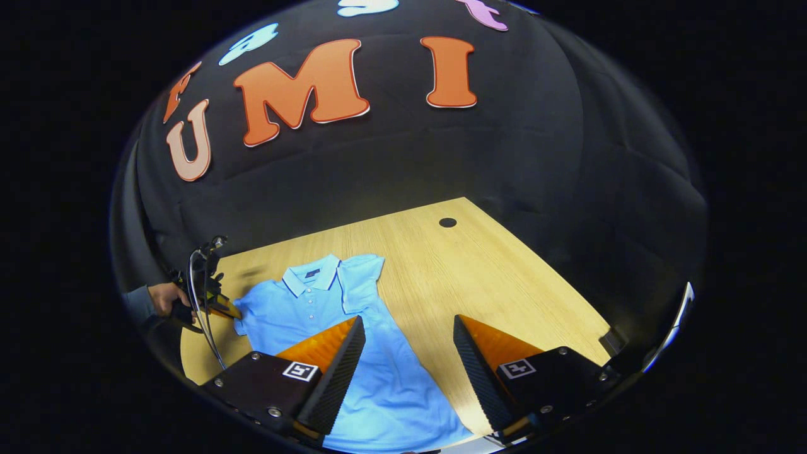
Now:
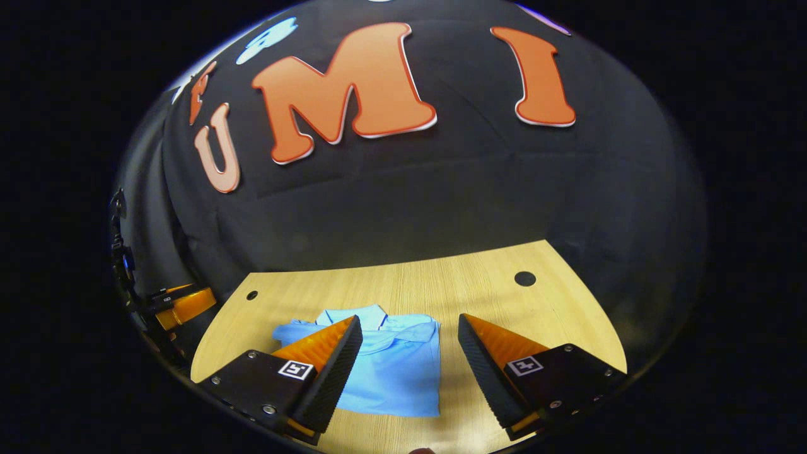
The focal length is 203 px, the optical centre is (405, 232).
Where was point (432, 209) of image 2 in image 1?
[367, 175]
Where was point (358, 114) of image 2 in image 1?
[315, 106]
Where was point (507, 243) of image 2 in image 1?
[431, 200]
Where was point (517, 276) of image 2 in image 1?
[441, 221]
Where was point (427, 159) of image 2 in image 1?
[362, 137]
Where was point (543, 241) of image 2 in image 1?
[463, 197]
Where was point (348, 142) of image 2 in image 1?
[306, 127]
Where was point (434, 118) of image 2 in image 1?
[367, 108]
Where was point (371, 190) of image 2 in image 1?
[321, 163]
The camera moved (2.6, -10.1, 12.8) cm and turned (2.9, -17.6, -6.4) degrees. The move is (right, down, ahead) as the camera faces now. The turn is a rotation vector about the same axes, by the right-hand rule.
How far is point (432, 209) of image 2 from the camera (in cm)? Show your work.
Same point in image 1: (367, 175)
Lens distortion: too large to triangulate
Estimated depth ≈ 43.6 cm
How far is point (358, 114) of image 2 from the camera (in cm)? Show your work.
Same point in image 1: (315, 106)
Lens distortion: too large to triangulate
Estimated depth ≈ 30.2 cm
